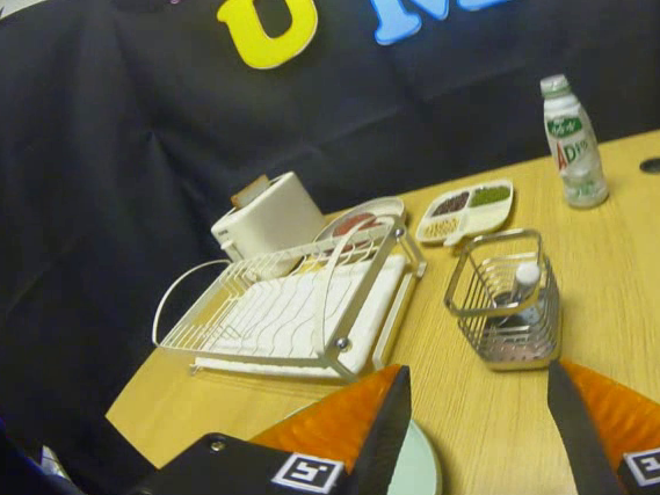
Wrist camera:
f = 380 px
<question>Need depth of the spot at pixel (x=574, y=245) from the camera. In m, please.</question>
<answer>0.387 m.</answer>
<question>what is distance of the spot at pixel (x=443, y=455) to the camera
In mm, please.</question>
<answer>253 mm.</answer>
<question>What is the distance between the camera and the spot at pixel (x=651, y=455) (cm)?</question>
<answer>5.2 cm.</answer>
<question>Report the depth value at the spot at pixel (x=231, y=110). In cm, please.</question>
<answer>98.3 cm.</answer>
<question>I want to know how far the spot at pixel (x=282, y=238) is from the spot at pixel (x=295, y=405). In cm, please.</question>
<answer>40.8 cm.</answer>
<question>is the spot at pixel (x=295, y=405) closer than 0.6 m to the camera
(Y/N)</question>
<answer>Y.</answer>
